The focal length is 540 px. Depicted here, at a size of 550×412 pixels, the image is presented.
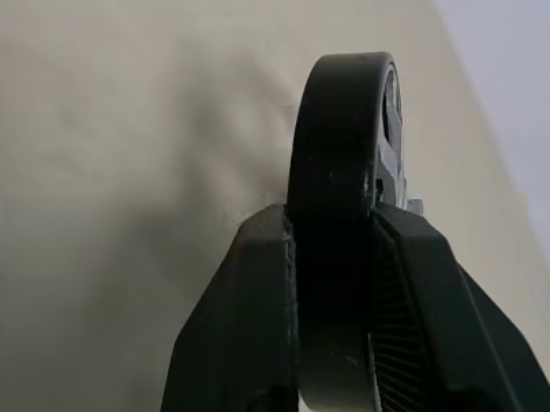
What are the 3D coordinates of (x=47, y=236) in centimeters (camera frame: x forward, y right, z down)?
(9.5, -4.1, 0.6)

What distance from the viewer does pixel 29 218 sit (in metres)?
0.094

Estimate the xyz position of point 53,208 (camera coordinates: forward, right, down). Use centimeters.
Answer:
(9.8, -4.1, 0.0)

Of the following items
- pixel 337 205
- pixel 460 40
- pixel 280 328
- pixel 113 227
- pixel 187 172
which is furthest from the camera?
pixel 460 40

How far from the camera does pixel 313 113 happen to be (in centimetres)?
9.2

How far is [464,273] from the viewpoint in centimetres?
7.2

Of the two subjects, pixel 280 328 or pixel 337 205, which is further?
pixel 337 205

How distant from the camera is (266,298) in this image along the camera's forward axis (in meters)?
0.068

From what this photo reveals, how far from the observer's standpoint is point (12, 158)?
94 millimetres

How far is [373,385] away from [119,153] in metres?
0.069

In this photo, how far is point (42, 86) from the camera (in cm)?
10.3

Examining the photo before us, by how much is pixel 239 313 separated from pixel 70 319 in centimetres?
4.2

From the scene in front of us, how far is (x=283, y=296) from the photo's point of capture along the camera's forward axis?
6.7cm

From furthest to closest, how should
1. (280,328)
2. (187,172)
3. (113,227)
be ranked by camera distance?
(187,172), (113,227), (280,328)

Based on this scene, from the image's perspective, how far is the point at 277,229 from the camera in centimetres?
7.9

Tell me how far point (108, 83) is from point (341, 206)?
6.4 cm

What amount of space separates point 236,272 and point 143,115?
6.6 cm

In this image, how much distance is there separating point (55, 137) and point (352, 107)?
5.7 centimetres

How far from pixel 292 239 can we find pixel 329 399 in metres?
0.033

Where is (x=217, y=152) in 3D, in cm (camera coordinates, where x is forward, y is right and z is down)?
(14.3, -1.5, -1.4)

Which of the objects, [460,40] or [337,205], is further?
[460,40]

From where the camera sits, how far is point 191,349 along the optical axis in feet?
0.214
